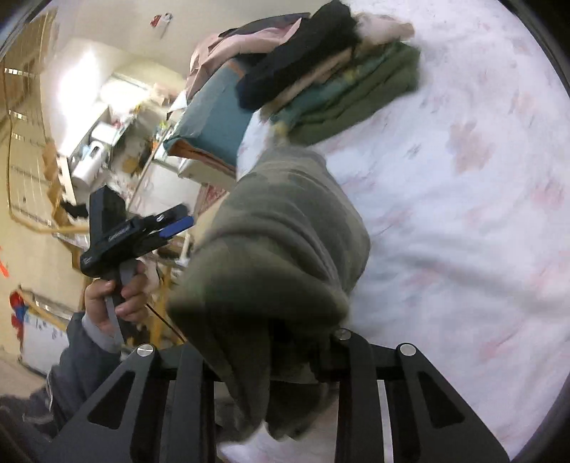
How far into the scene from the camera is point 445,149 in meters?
0.179

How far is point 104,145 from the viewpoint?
196.4 centimetres

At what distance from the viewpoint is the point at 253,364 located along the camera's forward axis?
69mm

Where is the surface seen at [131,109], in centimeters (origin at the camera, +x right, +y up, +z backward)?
(-185.7, 164.2, -201.7)

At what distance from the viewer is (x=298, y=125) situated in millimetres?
357

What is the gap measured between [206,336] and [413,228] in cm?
21.0

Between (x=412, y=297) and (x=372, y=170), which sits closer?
(x=412, y=297)

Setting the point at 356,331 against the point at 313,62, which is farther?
the point at 313,62

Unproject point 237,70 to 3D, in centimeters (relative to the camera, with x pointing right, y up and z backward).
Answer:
(-14.7, 63.0, -65.0)

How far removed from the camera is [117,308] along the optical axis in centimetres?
22.6

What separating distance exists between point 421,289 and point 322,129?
0.295m

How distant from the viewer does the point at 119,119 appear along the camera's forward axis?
2.193 metres

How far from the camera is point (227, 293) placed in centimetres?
6.4

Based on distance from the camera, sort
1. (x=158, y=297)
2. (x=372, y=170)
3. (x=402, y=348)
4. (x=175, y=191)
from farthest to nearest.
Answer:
(x=175, y=191), (x=158, y=297), (x=372, y=170), (x=402, y=348)

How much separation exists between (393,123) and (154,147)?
2952 mm

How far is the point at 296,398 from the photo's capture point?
9.6 centimetres

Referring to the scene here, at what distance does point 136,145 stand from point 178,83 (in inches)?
45.77
